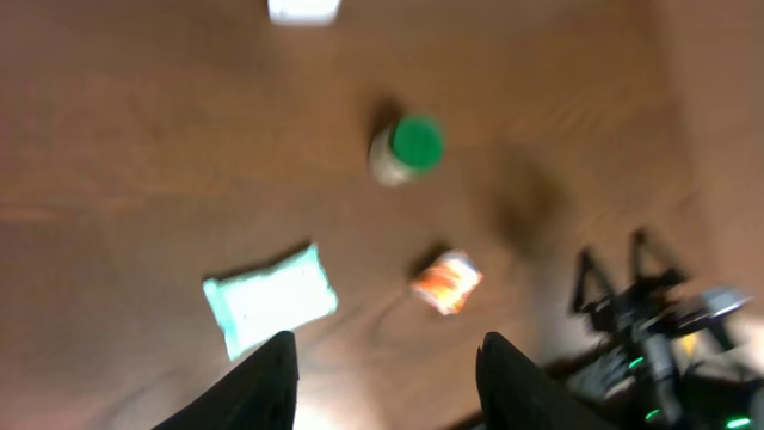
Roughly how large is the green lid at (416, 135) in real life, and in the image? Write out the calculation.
True size ≈ 6.5 cm
Opposite edges: (416, 116), (416, 170)
Size in pixels = 170 - 116 = 54 px
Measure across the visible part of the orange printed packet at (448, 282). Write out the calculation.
True size ≈ 8.0 cm
Opposite edges: (429, 302), (471, 261)
Size in pixels = √((471 - 429)² + (302 - 261)²) = 59 px
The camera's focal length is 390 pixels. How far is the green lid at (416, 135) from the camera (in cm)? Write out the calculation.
Distance = focal length × true size / size in pixels = 390 × 6.5 / 54 = 46.9 cm
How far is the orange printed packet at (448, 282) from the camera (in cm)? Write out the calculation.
Distance = focal length × true size / size in pixels = 390 × 8.0 / 59 = 52.9 cm
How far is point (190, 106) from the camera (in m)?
0.439
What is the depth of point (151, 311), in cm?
40.6
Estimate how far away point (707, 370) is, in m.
0.389
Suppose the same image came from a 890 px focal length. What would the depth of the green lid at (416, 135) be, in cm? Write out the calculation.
Distance = focal length × true size / size in pixels = 890 × 6.5 / 54 = 107.1 cm
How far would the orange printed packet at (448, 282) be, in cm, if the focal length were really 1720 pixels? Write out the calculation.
Distance = focal length × true size / size in pixels = 1720 × 8.0 / 59 = 233.2 cm
